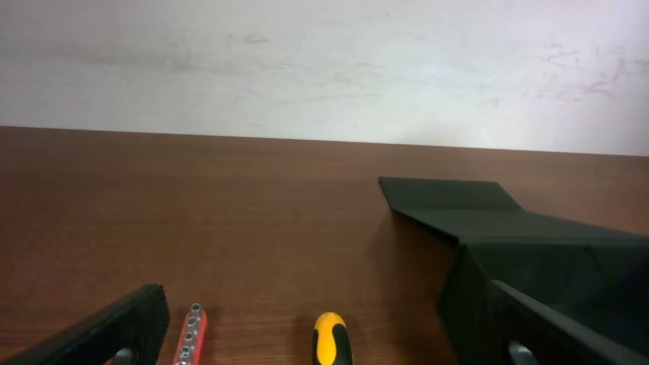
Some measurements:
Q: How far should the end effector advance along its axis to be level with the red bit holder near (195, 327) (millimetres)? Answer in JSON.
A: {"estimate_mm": 107}
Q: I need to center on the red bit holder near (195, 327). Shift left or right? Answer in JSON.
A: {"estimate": "left"}
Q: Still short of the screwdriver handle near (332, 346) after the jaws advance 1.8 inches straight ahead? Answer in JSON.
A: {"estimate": true}
